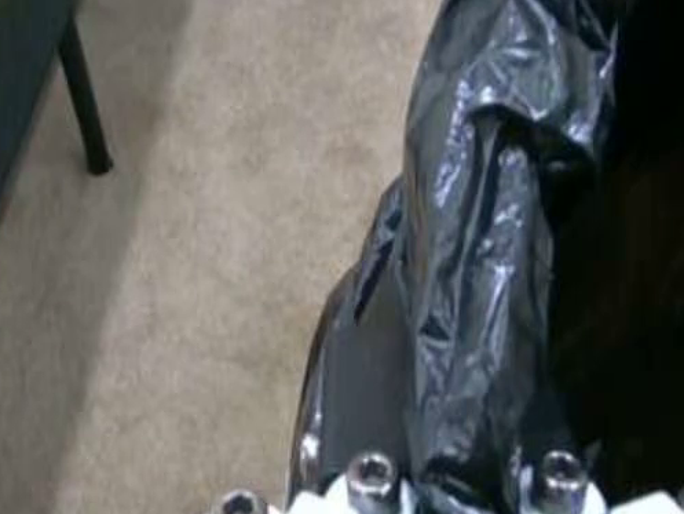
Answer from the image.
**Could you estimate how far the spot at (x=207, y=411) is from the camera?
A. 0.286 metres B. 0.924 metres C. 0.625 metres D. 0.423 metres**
C.

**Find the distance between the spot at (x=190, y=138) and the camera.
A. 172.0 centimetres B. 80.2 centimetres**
B.

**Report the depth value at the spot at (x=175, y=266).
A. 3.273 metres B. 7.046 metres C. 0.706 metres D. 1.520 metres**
C.

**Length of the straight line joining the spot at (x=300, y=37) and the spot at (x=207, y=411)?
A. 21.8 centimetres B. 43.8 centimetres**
B.

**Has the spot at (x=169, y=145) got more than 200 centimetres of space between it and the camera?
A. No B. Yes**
A.

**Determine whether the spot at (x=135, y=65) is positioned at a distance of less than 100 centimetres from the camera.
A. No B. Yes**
B.

